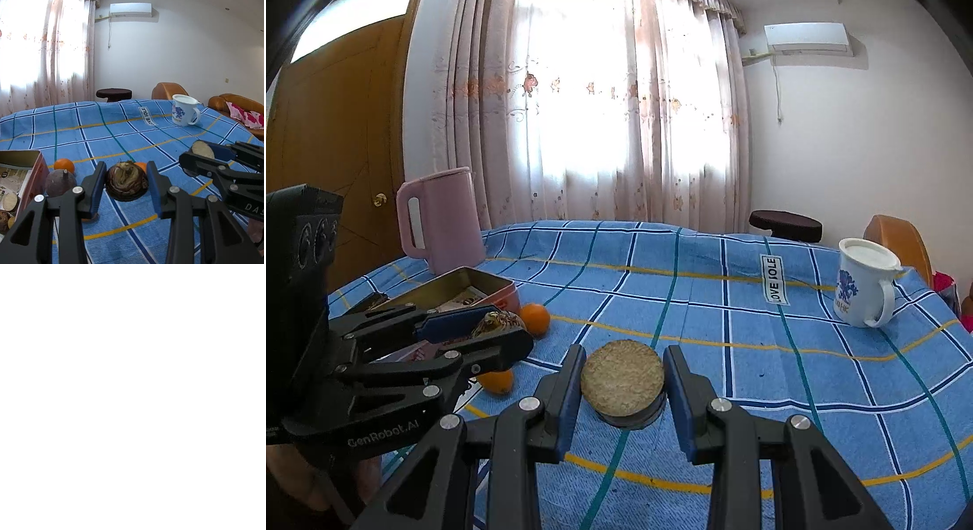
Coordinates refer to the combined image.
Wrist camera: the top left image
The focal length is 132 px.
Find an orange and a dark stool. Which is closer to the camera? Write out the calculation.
Orange: pixel (64, 165), depth: about 20.3 cm
Dark stool: pixel (114, 93), depth: about 203.5 cm
Depths: 20.3 < 203.5
Closer: orange
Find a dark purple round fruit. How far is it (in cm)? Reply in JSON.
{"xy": [61, 183], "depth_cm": 15.0}
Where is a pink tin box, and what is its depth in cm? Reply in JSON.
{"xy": [38, 169], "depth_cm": 17.1}
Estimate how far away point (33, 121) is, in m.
0.35
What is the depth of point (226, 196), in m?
0.07
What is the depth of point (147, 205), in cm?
17.1
